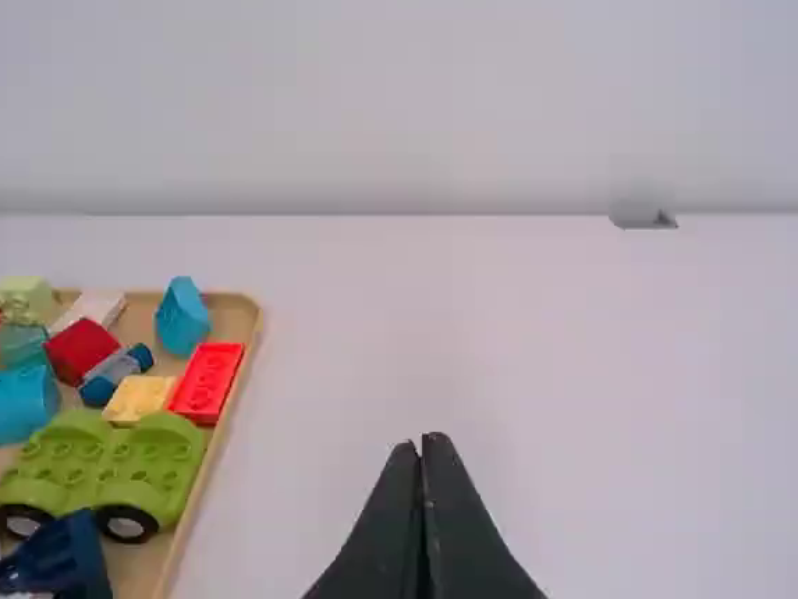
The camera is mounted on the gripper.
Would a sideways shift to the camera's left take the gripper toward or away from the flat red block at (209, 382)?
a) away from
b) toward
b) toward
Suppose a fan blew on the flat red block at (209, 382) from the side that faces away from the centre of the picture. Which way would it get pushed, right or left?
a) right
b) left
a) right
